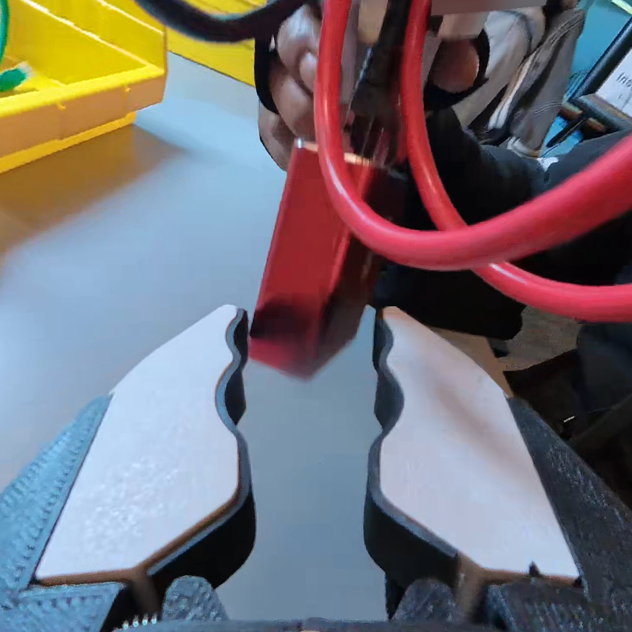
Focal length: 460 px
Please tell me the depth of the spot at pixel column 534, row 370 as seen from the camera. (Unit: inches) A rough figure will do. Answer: Approximately 15 inches
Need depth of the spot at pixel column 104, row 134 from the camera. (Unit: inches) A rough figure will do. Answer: Approximately 16 inches
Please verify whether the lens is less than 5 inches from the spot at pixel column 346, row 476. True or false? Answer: False
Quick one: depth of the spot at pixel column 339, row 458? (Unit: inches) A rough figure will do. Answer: Approximately 9 inches
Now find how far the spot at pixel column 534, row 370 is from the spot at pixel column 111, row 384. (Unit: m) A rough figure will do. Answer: Approximately 0.32 metres
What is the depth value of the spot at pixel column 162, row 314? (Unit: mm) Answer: Approximately 265 millimetres
